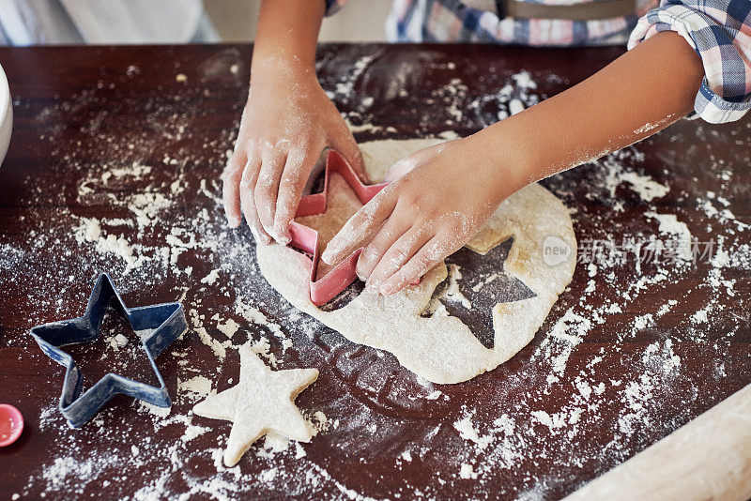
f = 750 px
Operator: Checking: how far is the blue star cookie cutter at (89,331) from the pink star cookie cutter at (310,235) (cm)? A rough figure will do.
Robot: 16cm
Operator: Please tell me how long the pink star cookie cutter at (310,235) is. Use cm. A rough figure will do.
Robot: 10cm
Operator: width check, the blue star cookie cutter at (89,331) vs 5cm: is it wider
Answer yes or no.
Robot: yes
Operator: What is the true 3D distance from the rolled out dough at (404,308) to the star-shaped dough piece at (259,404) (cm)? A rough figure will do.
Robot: 12cm
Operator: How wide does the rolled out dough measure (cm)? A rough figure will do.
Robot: 21cm
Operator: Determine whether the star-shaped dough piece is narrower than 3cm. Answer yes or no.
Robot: no
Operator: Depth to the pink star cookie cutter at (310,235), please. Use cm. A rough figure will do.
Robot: 52cm
